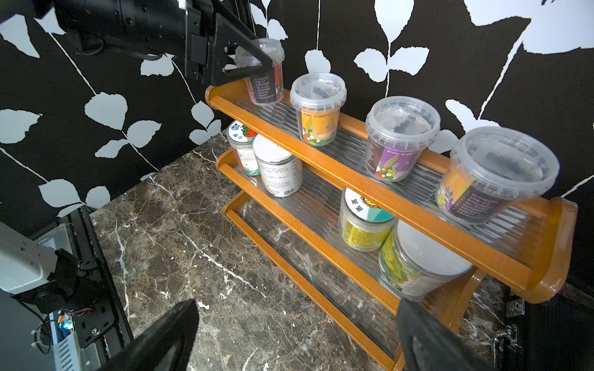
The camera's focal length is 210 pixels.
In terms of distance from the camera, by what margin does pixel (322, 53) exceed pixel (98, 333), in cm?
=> about 14.7 centimetres
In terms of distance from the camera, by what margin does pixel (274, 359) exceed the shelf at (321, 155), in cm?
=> about 12.0 centimetres
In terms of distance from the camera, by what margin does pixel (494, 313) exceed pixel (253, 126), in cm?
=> about 7.8 centimetres
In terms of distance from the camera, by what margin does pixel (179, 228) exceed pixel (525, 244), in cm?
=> about 38.6 centimetres
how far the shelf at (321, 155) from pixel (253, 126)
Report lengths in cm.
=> about 12.4 centimetres
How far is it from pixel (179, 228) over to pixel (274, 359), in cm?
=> about 39.2 centimetres
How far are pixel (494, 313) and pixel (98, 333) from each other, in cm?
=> about 80.8 centimetres
